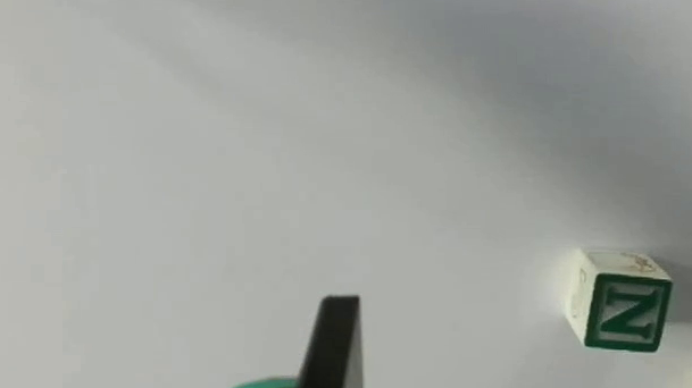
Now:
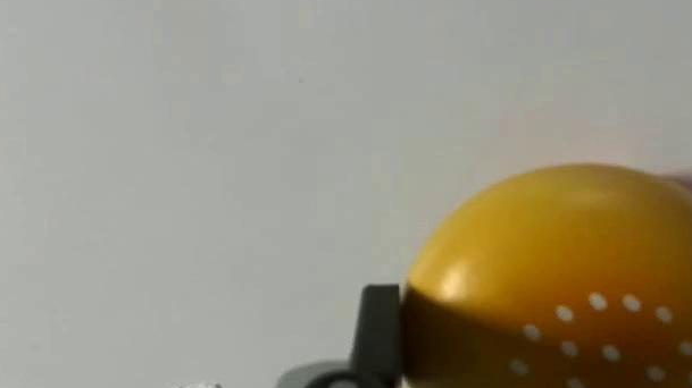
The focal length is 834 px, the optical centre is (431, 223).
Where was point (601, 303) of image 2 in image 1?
out of view
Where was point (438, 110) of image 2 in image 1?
out of view
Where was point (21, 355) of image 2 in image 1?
out of view
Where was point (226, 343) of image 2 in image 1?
out of view
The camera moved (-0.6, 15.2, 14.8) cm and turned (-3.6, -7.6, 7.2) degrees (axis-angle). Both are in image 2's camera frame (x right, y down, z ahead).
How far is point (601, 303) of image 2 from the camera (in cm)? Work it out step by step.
Same point in image 1: out of view, so can't triangulate
Depth ≈ 14.9 cm
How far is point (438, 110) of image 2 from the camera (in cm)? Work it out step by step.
Same point in image 1: out of view, so can't triangulate
Depth ≈ 22.0 cm
